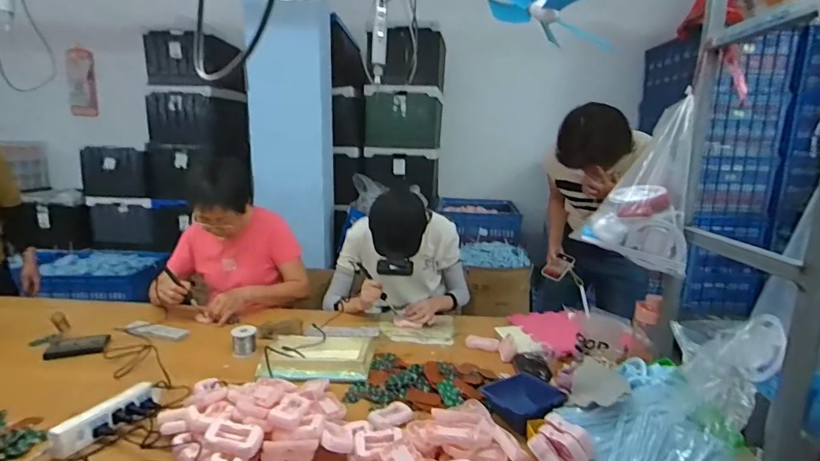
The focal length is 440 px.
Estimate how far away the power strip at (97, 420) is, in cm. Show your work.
Endpoints: (48, 448), (159, 390)
Real span ≈ 23.3 cm
Apparent span = √((159 - 48)² + (448 - 390)²) = 125 px
Depth = focal length · real span / apparent span = 440 · 23.3 / 125 = 82.0 cm
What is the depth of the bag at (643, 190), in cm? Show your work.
Endpoints: (691, 93), (577, 241)
Real span ≈ 37.5 cm
Apparent span = √((691 - 577)² + (241 - 93)²) = 187 px
Depth = focal length · real span / apparent span = 440 · 37.5 / 187 = 88.2 cm
